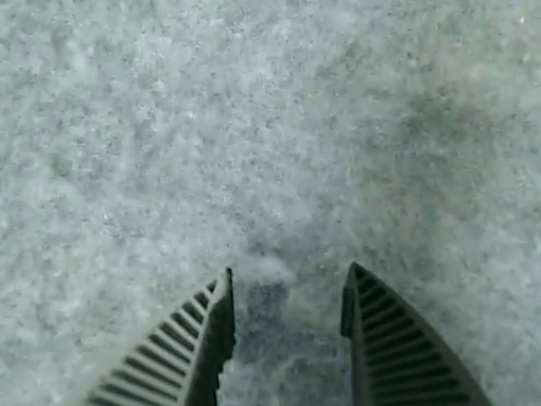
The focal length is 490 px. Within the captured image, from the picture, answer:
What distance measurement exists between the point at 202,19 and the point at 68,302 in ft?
0.339

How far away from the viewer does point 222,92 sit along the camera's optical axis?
0.550 feet

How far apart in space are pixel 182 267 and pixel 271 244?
0.028 m

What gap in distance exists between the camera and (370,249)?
0.151m

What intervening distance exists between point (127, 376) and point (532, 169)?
0.444 ft

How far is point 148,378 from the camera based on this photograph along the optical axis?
9.4 cm

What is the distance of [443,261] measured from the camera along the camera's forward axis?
0.150 m

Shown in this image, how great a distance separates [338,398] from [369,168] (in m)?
0.071

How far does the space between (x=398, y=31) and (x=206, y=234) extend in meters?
0.095

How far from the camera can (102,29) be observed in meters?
0.176

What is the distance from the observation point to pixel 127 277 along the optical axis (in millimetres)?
150

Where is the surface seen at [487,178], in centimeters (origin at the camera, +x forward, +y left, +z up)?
(15.7, -6.9, 0.8)

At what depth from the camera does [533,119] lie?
0.162 m

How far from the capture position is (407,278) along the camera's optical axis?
149 millimetres

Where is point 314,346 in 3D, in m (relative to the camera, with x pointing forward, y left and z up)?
(0.144, -0.013, -0.042)

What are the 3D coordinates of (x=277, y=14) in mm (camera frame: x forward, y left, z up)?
(176, -2, 65)

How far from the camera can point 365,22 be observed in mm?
174

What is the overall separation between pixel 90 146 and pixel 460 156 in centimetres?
11.9

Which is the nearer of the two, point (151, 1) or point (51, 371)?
point (51, 371)
